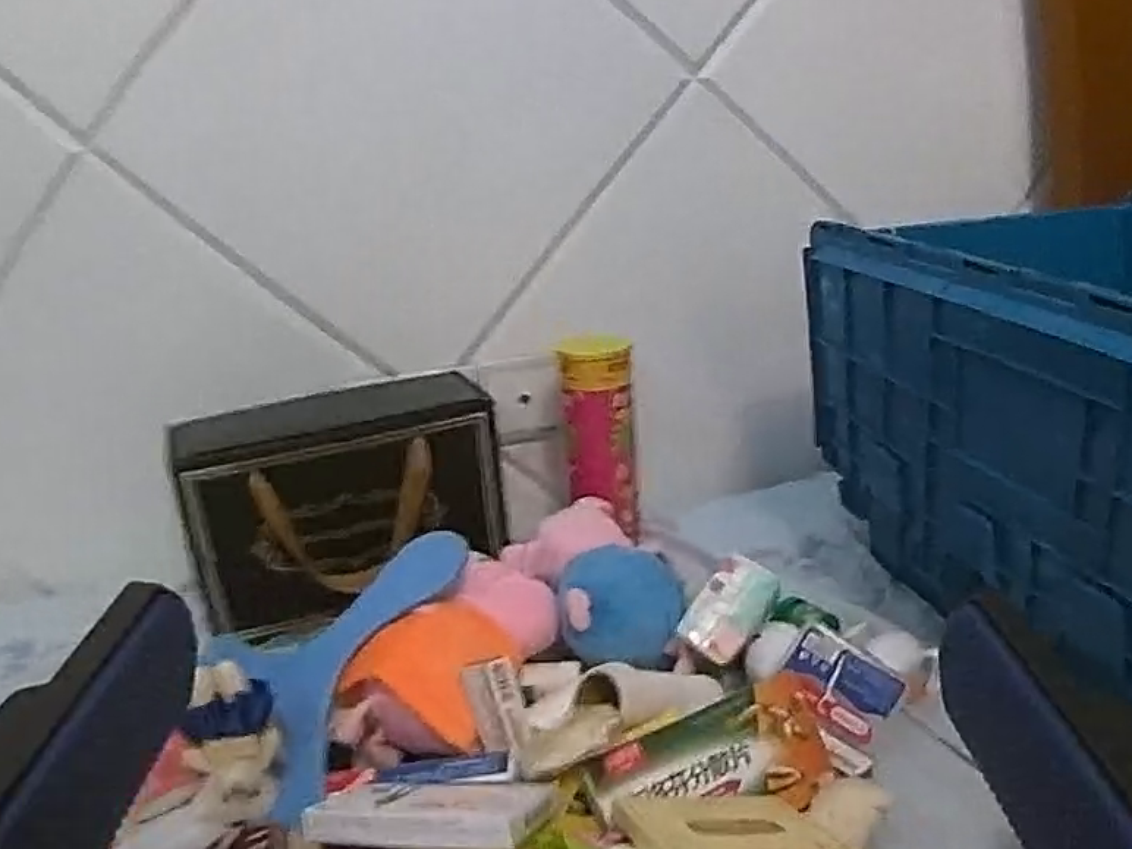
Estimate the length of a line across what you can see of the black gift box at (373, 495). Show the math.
True size ≈ 27.7 cm
Edge pixels: (185, 534), (502, 470)
Size in pixels = √((502 − 185)² + (534 − 470)²) = 323 px
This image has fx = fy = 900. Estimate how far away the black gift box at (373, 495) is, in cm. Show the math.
Depth = focal length × true size / size in pixels = 900 × 27.7 / 323 = 77.2 cm
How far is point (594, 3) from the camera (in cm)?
83.9
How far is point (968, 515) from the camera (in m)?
0.533
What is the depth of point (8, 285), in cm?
76.4
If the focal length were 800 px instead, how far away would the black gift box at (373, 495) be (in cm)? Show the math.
Depth = focal length × true size / size in pixels = 800 × 27.7 / 323 = 68.6 cm
